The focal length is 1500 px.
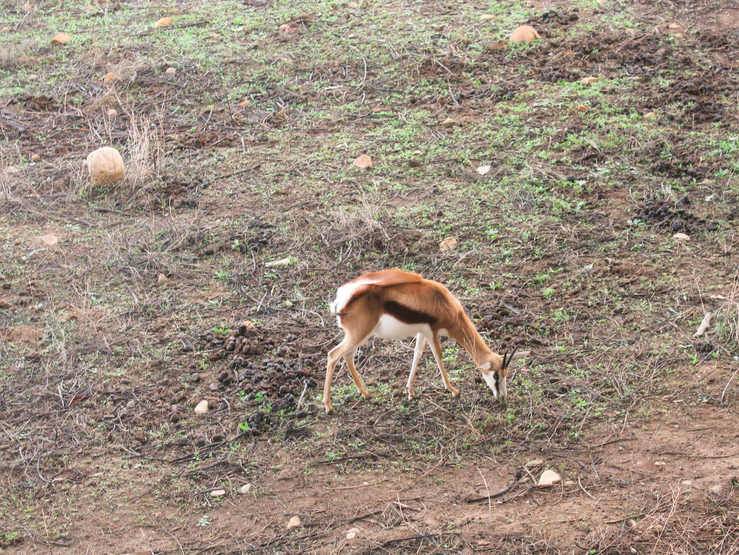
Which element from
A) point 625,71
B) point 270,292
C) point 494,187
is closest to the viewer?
point 270,292

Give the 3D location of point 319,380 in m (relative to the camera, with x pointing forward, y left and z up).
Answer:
(10.12, 0.34, -0.70)

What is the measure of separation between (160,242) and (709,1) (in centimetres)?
985

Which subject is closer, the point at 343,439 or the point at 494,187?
the point at 343,439

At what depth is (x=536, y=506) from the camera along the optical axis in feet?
25.8

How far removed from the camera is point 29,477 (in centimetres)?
864

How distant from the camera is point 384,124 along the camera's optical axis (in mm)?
16374

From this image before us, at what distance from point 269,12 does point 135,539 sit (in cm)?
1483

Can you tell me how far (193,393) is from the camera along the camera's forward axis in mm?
9823

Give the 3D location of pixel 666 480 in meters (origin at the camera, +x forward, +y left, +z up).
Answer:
(7.90, -1.57, -1.08)

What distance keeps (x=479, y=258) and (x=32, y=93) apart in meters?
8.57

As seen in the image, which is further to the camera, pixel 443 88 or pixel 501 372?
pixel 443 88

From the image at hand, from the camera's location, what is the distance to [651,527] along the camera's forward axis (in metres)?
7.26

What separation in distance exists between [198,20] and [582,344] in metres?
13.0

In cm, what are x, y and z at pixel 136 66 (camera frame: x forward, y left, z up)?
(1914, 297, 269)

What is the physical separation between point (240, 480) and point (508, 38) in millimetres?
11149

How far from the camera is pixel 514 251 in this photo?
12365mm

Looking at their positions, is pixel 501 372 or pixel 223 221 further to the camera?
pixel 223 221

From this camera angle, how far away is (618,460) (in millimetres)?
8370

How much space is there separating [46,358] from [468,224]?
418cm

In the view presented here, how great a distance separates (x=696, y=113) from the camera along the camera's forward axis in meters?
15.4

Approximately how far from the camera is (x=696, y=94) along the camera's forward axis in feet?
52.6

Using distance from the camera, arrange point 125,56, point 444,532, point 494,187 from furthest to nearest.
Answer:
point 125,56
point 494,187
point 444,532
